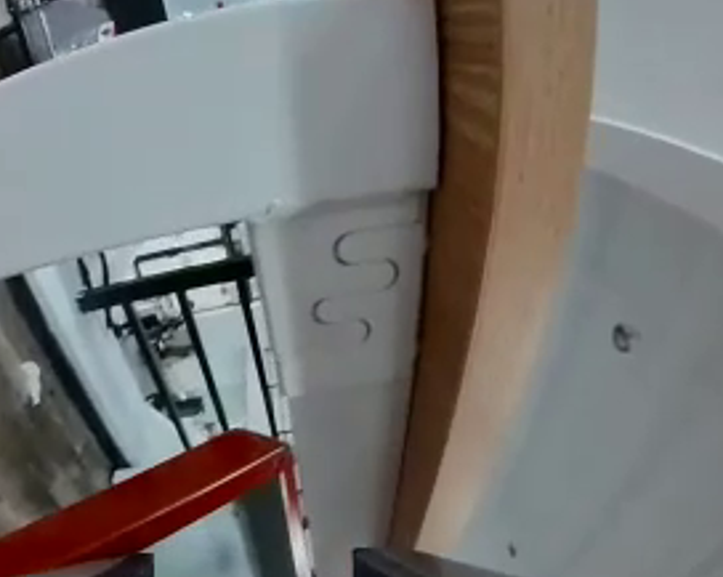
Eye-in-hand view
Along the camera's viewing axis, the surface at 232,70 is 81 mm out.
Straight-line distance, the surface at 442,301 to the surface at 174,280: 1065 mm.
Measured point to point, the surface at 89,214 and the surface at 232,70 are 48 mm apart.
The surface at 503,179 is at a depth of 94 mm.
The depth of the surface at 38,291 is 820 mm.
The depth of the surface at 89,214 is 85 mm.
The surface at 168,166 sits 86 mm from the camera.
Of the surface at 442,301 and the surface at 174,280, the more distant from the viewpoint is the surface at 174,280.
